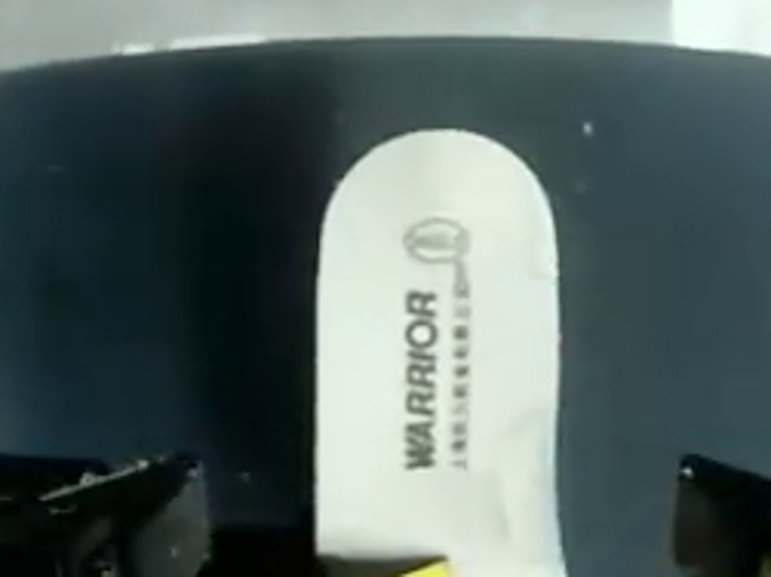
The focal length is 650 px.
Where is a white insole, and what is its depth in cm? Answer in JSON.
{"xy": [440, 271], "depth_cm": 17.6}
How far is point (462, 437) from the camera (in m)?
0.178
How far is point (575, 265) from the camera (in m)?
0.316
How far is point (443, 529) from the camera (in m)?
0.179
